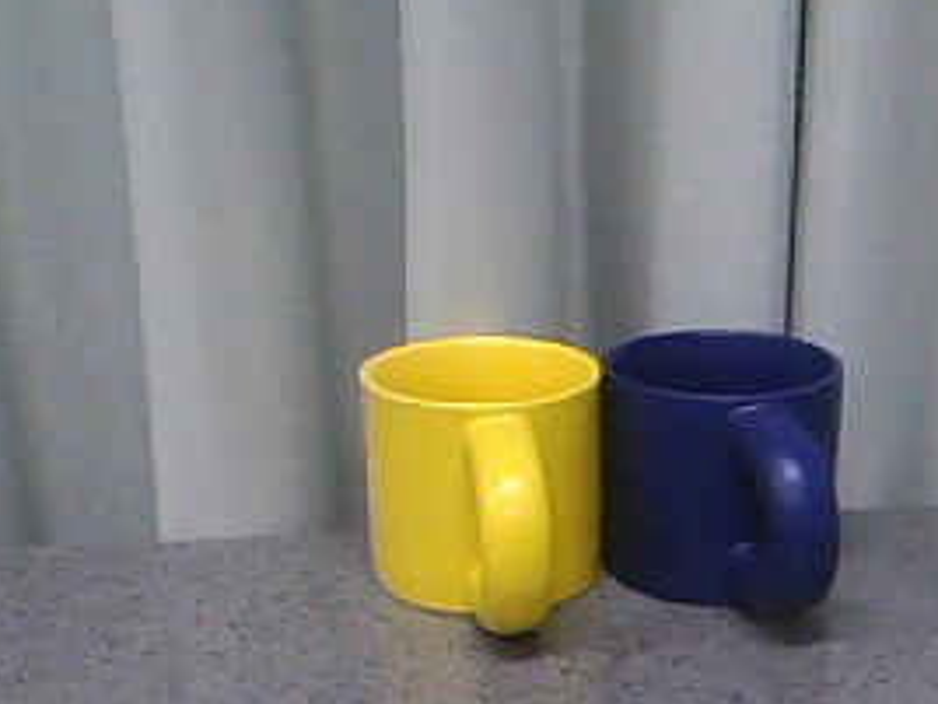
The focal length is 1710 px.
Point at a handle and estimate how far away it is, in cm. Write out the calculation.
Position in the image: (505, 586)
Edge pixels: (509, 415), (509, 632)
Apparent size = 632 − 415 = 217 px
Actual size ≈ 7.5 cm
Distance from the camera = focal length × actual size / apparent size = 1710 × 7.5 / 217 = 59.1 cm
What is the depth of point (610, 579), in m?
0.658
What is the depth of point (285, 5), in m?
0.633
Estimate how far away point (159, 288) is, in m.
0.653
